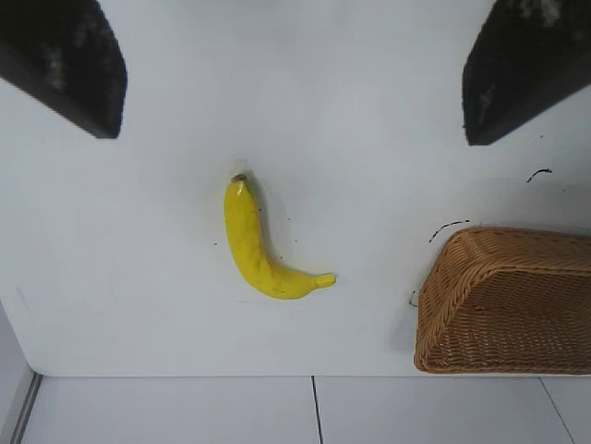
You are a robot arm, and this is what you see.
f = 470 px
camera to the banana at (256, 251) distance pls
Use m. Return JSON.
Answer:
{"answer_m": 0.478}
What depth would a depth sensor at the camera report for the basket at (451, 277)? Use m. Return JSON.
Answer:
{"answer_m": 0.497}
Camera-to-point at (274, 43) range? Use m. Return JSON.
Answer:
{"answer_m": 0.352}
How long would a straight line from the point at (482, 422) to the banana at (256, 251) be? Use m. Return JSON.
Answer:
{"answer_m": 0.509}
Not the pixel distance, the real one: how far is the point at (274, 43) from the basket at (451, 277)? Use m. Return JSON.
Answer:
{"answer_m": 0.296}
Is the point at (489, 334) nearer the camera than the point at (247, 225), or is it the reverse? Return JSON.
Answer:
{"answer": "point at (247, 225)"}
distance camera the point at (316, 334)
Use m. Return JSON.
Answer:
{"answer_m": 0.652}
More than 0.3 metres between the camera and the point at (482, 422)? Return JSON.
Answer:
{"answer": true}
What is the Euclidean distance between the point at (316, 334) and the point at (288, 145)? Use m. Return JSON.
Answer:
{"answer_m": 0.321}
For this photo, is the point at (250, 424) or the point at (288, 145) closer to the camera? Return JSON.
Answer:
{"answer": "point at (288, 145)"}
